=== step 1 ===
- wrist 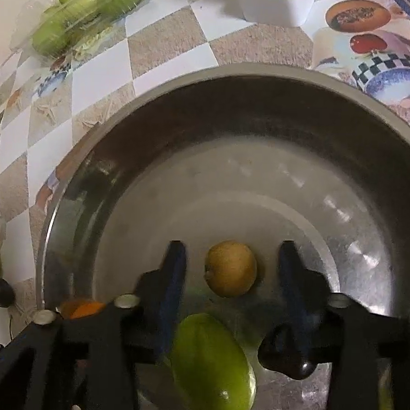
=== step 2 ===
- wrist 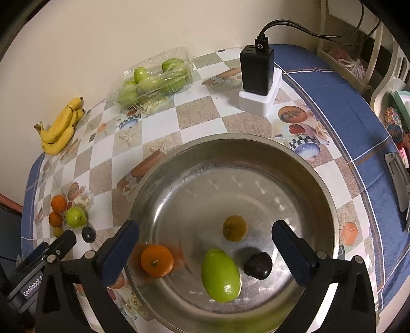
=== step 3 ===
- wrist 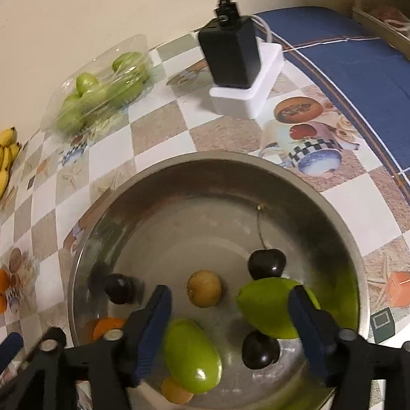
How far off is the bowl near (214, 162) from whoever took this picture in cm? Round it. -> 17 cm.
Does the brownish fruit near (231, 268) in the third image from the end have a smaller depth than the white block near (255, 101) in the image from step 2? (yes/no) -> Yes.
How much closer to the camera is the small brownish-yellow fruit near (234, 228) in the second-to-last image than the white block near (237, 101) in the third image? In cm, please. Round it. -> 5 cm.
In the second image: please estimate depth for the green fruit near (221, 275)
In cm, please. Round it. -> 12 cm.
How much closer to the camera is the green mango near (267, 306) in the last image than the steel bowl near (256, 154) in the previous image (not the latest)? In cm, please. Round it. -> 4 cm.
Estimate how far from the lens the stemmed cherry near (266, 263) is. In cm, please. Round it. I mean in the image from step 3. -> 15 cm.
